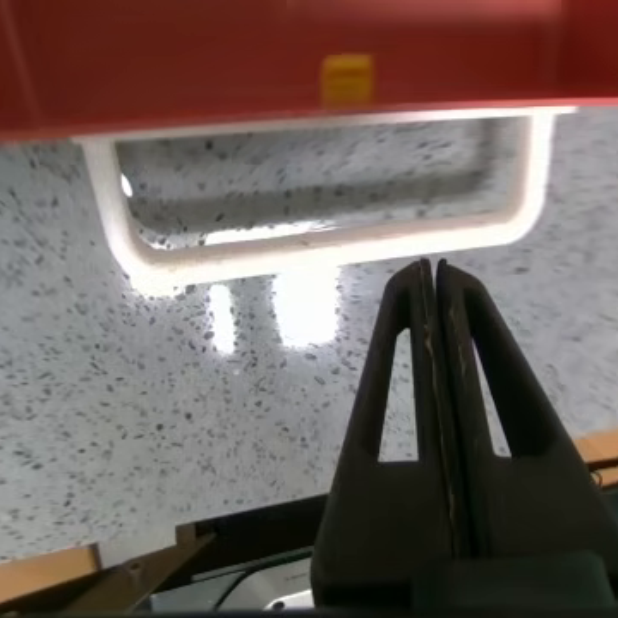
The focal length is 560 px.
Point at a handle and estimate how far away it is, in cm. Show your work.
Pixel: (162, 268)
Opposite edges: (101, 215), (546, 179)
Size in pixels = sqrt((546 - 101)**2 + (215 - 179)**2) = 446 px
Physical size ~ 15.0 cm
Depth = focal length * physical size / size in pixels = 560 * 15.0 / 446 = 18.8 cm
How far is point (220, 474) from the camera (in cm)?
25.0
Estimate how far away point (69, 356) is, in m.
0.208
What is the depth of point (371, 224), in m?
0.226
